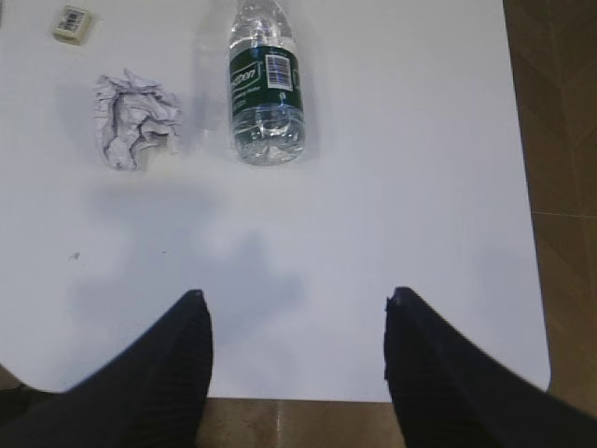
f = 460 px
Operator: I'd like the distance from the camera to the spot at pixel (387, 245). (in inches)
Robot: 16 in
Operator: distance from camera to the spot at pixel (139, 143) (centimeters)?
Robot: 38 cm
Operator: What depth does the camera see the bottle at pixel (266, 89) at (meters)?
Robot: 0.36 m
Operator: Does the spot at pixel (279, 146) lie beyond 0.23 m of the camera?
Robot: Yes
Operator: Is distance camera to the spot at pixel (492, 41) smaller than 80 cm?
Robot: Yes
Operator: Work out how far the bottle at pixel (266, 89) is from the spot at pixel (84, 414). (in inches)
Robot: 13 in
